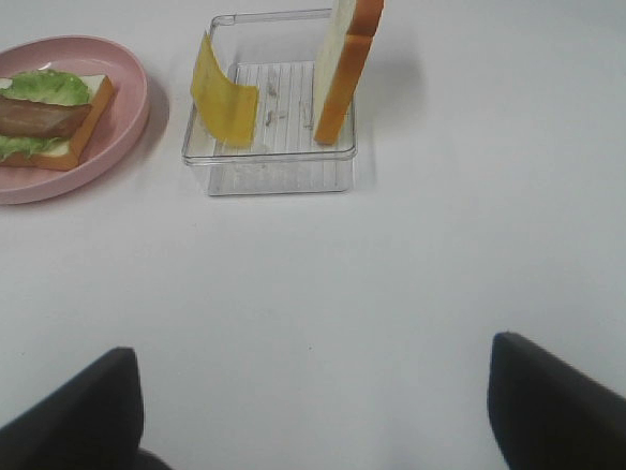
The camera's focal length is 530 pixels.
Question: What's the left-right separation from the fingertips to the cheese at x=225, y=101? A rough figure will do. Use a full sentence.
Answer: The lateral offset of the cheese at x=225, y=101 from the gripper fingertips is 7 centimeters left.

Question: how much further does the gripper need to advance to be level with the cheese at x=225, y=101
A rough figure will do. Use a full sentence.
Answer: The gripper's remaining advance to be level with the cheese at x=225, y=101 is 41 centimeters.

